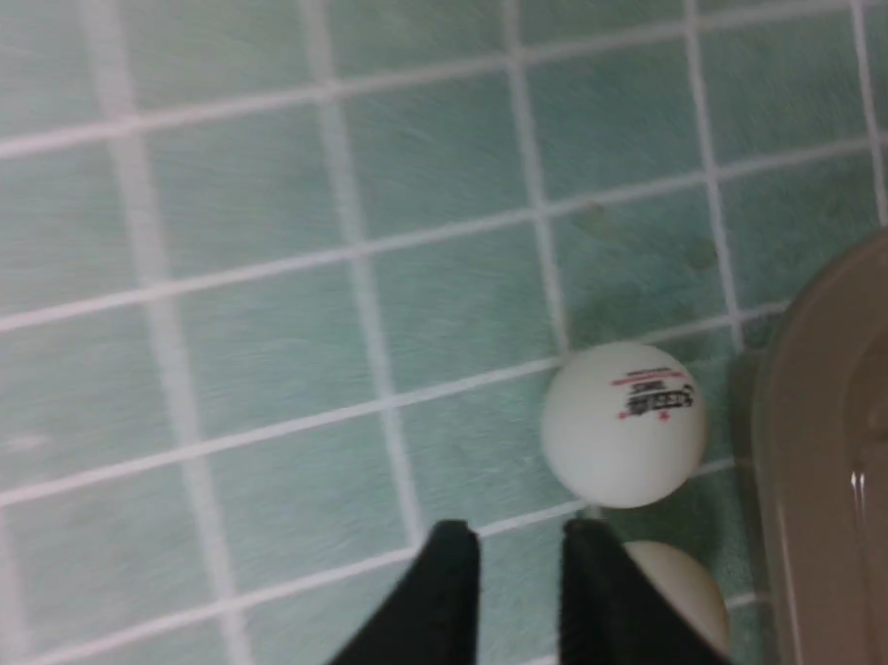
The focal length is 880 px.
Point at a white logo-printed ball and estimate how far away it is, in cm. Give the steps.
Location: (623, 410)
Opposite edges: (624, 342), (624, 507)
Size in pixels = 507 - 342 = 165 px
Actual size ≈ 4.0 cm
Distance = focal length · actual size / size in pixels = 880 · 4.0 / 165 = 21.3 cm
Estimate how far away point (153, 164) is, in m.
0.223
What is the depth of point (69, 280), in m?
0.221
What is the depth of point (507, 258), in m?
0.238
